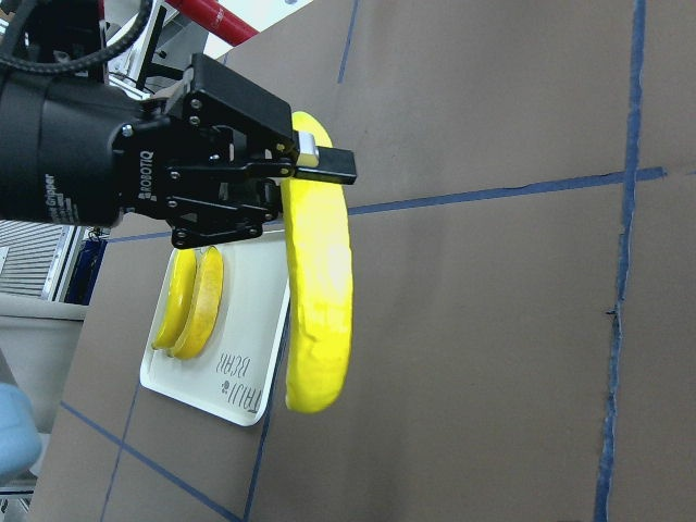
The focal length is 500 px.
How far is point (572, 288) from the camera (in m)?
0.410
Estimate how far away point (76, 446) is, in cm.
103.7
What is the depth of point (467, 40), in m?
0.573
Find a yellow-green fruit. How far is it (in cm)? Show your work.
Location: (199, 326)
Edge pixels: (184, 358), (221, 254)
Apparent size = √((221 − 184)² + (358 − 254)²) = 110 px
Actual size ≈ 17.3 cm
Depth = focal length × actual size ÷ apparent size = 500 × 17.3 ÷ 110 = 78.6 cm
